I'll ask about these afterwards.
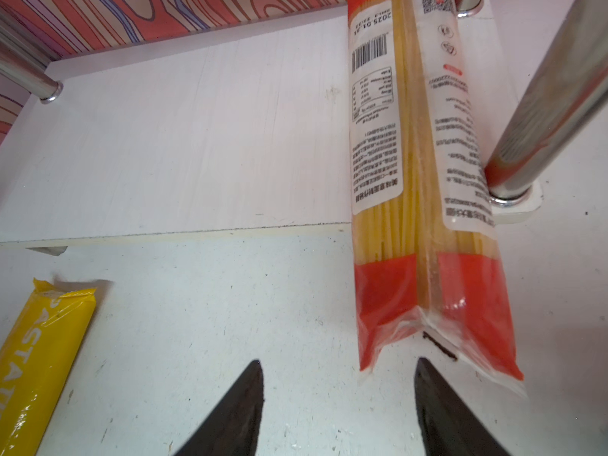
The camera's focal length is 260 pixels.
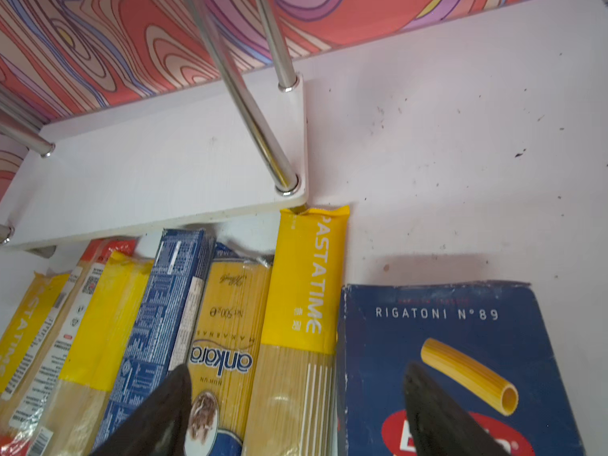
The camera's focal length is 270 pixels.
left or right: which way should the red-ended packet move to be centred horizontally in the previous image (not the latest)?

Left

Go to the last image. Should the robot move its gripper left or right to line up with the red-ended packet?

Left

